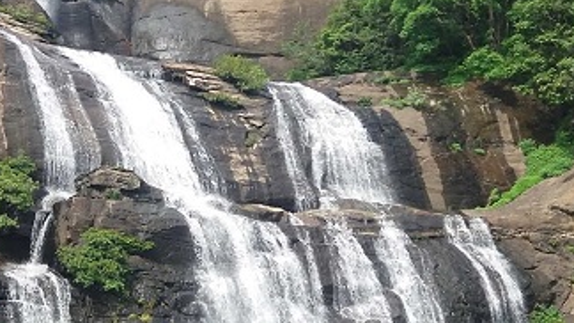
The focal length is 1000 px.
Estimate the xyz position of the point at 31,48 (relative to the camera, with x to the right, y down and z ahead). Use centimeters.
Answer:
(-996, -438, 3861)

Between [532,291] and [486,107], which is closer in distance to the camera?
[532,291]

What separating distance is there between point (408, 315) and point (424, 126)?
13.9 m

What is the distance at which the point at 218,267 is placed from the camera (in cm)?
3112

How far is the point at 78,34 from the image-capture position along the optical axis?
55.0 m

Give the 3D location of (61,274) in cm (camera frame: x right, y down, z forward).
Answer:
(-669, 333, 2937)

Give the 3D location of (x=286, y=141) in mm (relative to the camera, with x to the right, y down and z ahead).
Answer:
(-44, -831, 41050)

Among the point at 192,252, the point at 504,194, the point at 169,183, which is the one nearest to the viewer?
the point at 192,252

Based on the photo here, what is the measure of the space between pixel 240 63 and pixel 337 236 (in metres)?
13.1

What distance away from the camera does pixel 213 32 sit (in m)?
55.2

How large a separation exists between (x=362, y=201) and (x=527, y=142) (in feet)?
34.7

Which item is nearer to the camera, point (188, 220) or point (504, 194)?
point (188, 220)

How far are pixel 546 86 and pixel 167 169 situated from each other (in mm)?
17261

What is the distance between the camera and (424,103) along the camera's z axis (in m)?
45.2

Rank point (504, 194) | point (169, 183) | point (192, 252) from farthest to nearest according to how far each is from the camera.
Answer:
point (504, 194)
point (169, 183)
point (192, 252)

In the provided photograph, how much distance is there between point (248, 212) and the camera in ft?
111

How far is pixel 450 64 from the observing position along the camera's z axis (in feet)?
160

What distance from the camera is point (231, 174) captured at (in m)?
38.2

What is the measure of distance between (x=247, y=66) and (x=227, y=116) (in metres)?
3.83

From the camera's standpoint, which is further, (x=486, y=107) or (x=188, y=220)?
(x=486, y=107)

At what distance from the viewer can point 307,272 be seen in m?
32.3

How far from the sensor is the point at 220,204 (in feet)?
115

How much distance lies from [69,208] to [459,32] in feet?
79.4
